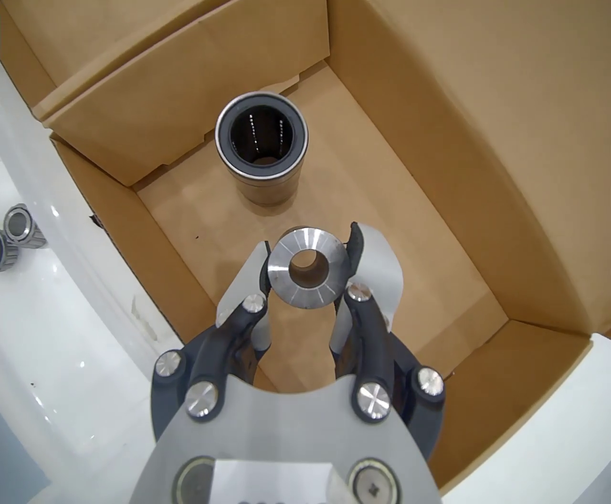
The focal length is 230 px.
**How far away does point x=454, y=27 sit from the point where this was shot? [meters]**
Roughly 0.115 m.

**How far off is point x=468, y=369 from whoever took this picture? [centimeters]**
The depth is 17.8 cm.

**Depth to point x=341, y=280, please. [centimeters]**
Approximately 10.8 cm.

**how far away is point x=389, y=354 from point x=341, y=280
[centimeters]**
Around 4.5 cm.

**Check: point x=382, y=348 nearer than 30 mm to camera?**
No.

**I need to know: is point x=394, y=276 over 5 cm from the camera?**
Yes.

